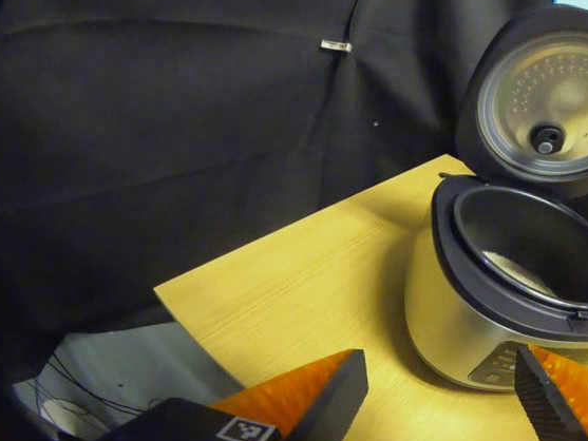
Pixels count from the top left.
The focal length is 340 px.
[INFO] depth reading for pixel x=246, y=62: 70.5 cm
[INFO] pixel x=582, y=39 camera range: 18.4 cm
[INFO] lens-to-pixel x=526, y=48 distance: 22.1 cm
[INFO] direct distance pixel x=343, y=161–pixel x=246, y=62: 46.0 cm
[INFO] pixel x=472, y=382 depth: 23.1 cm
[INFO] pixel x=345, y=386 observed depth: 12.2 cm
